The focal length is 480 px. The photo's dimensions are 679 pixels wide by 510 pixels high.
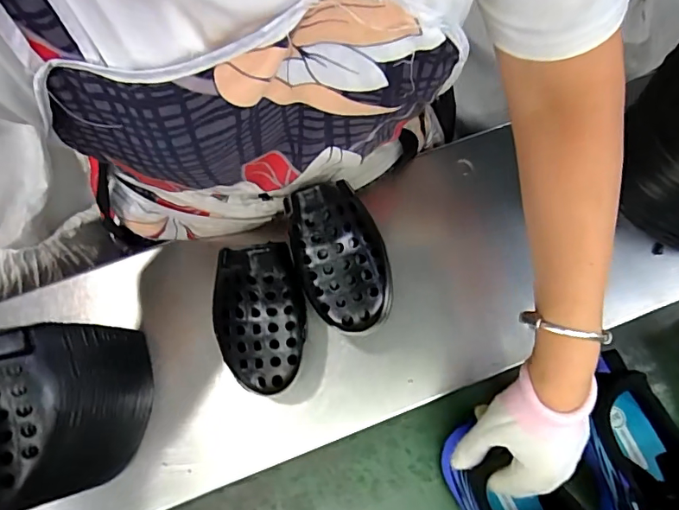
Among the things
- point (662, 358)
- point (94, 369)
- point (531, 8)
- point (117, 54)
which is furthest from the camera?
point (662, 358)

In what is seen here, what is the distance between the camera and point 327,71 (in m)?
0.274

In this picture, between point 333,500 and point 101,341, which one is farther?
point 333,500

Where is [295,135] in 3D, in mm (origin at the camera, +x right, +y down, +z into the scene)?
(-30, -82, 332)

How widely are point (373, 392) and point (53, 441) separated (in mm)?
259

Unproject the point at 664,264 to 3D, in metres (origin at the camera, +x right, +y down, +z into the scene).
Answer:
(0.334, 0.010, 0.495)

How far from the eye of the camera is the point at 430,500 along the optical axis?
0.459m

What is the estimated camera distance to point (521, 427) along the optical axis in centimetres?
35.5

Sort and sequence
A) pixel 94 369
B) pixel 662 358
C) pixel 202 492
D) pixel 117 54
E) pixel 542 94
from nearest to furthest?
pixel 117 54
pixel 542 94
pixel 94 369
pixel 202 492
pixel 662 358

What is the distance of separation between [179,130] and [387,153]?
266mm

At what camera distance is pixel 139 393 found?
0.429 m

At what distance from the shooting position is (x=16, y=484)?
1.073 ft

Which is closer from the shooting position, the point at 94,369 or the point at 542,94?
the point at 542,94

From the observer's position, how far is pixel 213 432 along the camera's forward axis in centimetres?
44.6

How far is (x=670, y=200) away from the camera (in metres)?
0.445

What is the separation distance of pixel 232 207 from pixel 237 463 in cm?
23.5

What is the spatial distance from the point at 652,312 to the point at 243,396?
43.2cm

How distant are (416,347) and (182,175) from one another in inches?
11.19

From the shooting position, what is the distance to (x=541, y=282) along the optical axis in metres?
0.363

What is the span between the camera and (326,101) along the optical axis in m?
0.295

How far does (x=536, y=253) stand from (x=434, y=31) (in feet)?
0.626

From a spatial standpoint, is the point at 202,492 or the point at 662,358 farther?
the point at 662,358

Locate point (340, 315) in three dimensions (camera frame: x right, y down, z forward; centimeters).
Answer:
(0.1, 4.9, 39.4)
